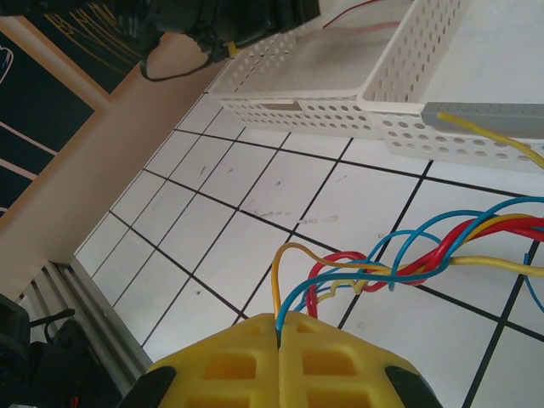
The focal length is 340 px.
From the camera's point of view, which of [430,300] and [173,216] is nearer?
[430,300]

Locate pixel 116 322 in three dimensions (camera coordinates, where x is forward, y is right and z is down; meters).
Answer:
(0.435, -0.203, 0.150)

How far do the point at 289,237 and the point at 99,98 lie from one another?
503 mm

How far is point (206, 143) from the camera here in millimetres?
569

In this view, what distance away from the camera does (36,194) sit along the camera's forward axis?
0.601m

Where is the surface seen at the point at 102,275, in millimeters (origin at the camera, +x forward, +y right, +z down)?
(513, -261, 105)

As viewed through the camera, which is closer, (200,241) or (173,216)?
(200,241)

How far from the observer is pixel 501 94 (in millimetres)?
317

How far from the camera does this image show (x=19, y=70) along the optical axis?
1.792ft

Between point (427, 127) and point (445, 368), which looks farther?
point (427, 127)

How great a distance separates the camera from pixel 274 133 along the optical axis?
1.576 ft

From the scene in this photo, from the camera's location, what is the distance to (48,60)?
0.569 metres

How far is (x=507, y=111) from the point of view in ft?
0.703

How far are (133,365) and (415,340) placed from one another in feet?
1.004

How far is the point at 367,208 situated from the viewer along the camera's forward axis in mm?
330

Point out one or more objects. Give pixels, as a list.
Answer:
- cables [408,255]

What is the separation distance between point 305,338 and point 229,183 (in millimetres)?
408

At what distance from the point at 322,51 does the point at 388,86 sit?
0.247 meters
